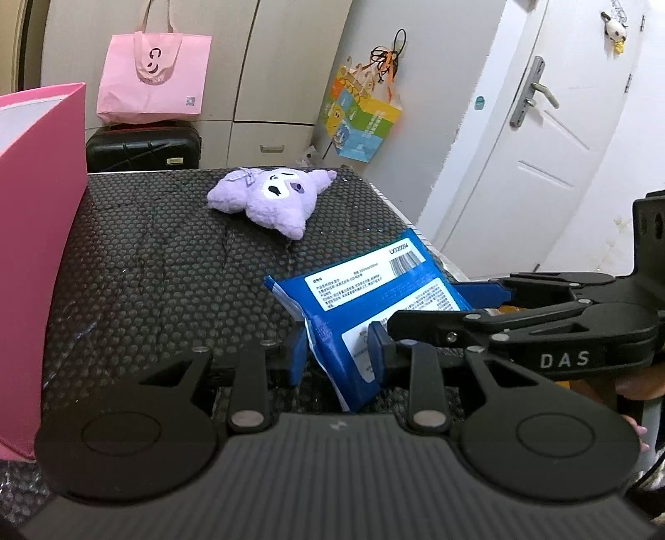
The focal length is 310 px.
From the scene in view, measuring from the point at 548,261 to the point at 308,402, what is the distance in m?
1.568

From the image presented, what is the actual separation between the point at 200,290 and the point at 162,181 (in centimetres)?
16.4

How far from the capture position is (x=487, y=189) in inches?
31.25

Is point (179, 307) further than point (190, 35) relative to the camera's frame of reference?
No

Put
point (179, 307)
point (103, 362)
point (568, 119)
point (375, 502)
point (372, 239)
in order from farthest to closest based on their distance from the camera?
1. point (568, 119)
2. point (372, 239)
3. point (179, 307)
4. point (103, 362)
5. point (375, 502)

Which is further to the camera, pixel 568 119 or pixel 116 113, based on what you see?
pixel 568 119

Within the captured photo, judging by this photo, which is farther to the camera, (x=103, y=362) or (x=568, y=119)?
(x=568, y=119)

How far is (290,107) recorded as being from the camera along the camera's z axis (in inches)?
41.54

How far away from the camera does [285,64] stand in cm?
92.6

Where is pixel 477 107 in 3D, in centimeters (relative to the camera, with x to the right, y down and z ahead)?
(32.7, -34.4, 60.6)

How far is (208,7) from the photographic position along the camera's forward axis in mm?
649

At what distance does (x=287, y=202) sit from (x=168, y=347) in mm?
148

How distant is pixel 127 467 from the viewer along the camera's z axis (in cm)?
3.6

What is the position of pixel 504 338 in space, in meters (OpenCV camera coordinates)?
(0.060, 0.029, 0.097)

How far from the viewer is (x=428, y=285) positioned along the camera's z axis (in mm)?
202

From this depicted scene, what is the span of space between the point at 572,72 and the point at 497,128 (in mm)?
395

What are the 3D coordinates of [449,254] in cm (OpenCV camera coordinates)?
(35.2, -0.5, 92.8)

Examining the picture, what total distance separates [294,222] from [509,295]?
16.7 centimetres

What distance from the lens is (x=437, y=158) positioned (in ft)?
2.302

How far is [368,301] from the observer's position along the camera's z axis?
7.04 inches

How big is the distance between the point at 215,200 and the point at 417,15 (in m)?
0.833

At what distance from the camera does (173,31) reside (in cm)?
63.7

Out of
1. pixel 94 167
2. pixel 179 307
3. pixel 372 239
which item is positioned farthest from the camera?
pixel 94 167
